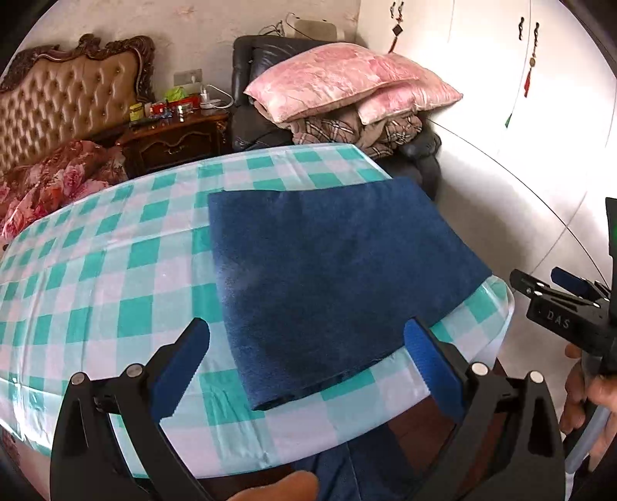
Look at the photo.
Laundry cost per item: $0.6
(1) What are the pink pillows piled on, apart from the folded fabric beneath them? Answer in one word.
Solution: Chair
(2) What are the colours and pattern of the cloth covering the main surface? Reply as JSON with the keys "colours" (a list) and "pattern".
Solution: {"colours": ["teal", "white"], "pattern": "checked"}
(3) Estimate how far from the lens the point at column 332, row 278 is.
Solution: Roughly 26.6 centimeters.
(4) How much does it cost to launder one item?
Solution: Laundering one item costs $0.6.
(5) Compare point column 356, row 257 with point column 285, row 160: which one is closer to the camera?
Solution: Point column 356, row 257.
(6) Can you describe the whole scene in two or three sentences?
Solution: A dark blue piece of fabric lies spread out on a teal and white checked cloth, with black gripper jaws with blue pads in the foreground. Behind it are a tufted headboard, a small wooden bedside table and a black chair piled with pink pillows. White cupboards stand on the right, where a hand holds another gripper.
